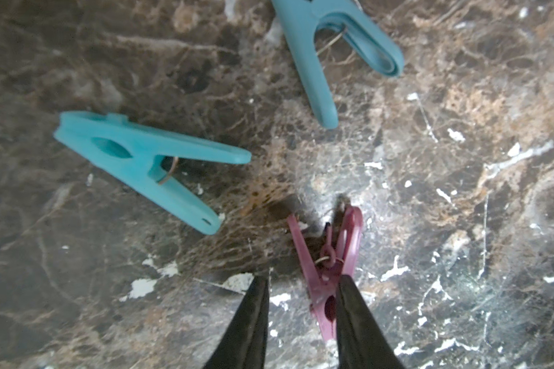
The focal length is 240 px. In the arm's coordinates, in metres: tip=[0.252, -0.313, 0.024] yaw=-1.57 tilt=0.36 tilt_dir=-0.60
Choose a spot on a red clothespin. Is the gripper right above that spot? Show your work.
Red clothespin: pixel (336, 262)
Spot straight below the gripper: (295, 270)
Offset right in the picture ≈ 0.016 m
Offset up in the picture ≈ 0.006 m
Picture right, in the arm's axes = (cos(yaw), sin(yaw)) = (cos(-1.57), sin(-1.57)) = (0.001, -1.000)
Picture up, in the arm's axes = (-sin(yaw), cos(yaw)) = (1.000, 0.001)
Move = offset right × picture right + offset up × picture up = 0.016 × (0.001, -1.000) + 0.006 × (1.000, 0.001) = (0.006, -0.016) m
Goal = tip + move = (0.252, -0.313) + (0.006, -0.016) = (0.258, -0.329) m
Distance to move = √(0.006² + (-0.016)²) = 0.017 m
Lined up (within 0.02 m)? 0.017 < 0.02, so yes
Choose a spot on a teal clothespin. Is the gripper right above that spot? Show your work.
Teal clothespin: pixel (124, 147)
Spot straight below the gripper: (295, 270)
Offset right in the picture ≈ -0.057 m
Offset up in the picture ≈ 0.055 m
Picture right, in the arm's axes = (cos(yaw), sin(yaw)) = (cos(-1.57), sin(-1.57)) = (0.001, -1.000)
Picture up, in the arm's axes = (-sin(yaw), cos(yaw)) = (1.000, 0.001)
Move = offset right × picture right + offset up × picture up = -0.057 × (0.001, -1.000) + 0.055 × (1.000, 0.001) = (0.055, 0.057) m
Goal = tip + move = (0.252, -0.313) + (0.055, 0.057) = (0.307, -0.256) m
Distance to move = √(0.055² + 0.057²) = 0.079 m
Lined up (within 0.02 m)? 0.079 ≥ 0.02, so no
